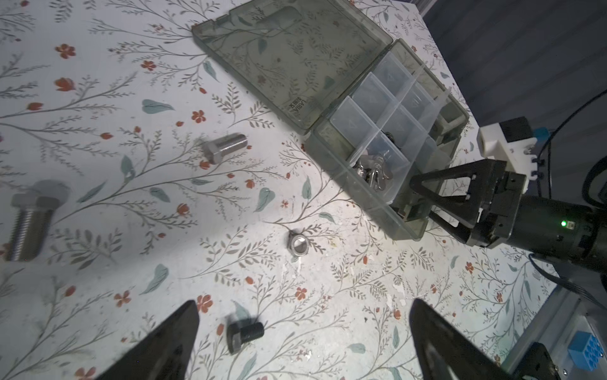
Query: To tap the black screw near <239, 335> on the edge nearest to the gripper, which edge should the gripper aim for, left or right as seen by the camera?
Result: Right.
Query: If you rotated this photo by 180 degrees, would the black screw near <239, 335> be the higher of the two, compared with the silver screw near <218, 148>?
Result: Yes.
